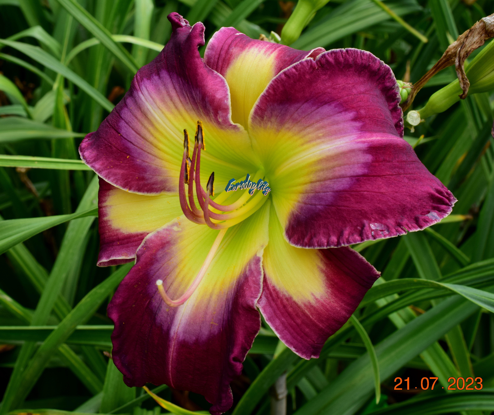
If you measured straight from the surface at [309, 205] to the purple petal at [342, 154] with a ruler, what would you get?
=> Approximately 0.024 metres.
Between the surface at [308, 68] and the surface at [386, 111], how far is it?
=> Approximately 0.035 metres.
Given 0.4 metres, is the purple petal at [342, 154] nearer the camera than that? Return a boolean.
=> True
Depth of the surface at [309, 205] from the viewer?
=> Approximately 0.229 metres.
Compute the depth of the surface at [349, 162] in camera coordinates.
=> Approximately 0.220 metres.
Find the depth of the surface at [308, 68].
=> Approximately 0.222 metres.
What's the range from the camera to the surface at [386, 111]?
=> Approximately 0.226 metres.
